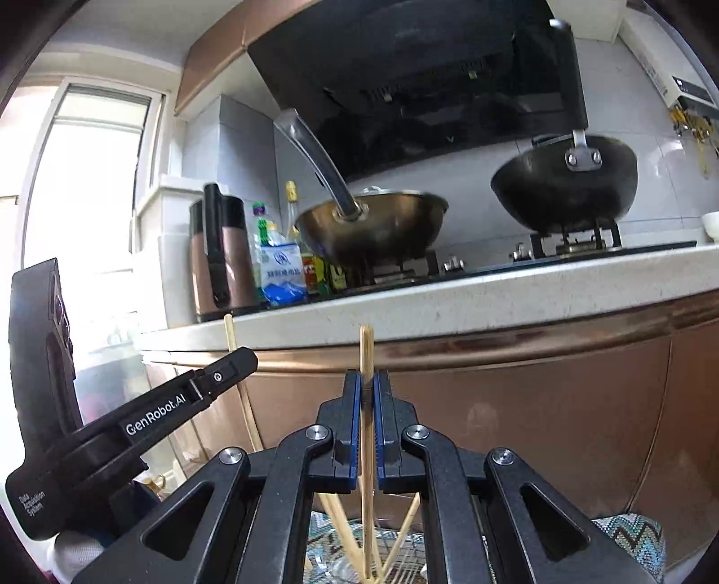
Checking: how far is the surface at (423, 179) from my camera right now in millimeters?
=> 772 millimeters.
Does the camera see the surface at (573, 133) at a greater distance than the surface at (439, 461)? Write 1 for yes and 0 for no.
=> 1
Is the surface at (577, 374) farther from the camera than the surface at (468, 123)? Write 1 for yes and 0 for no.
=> 0
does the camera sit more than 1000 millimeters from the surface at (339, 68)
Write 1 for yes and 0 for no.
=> 0
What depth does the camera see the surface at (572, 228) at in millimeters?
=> 378 millimeters.
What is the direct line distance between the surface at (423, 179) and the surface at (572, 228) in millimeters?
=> 505 millimeters.
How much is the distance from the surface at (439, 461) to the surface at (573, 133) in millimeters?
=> 413 millimeters.
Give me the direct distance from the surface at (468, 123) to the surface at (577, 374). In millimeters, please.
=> 723 millimeters.
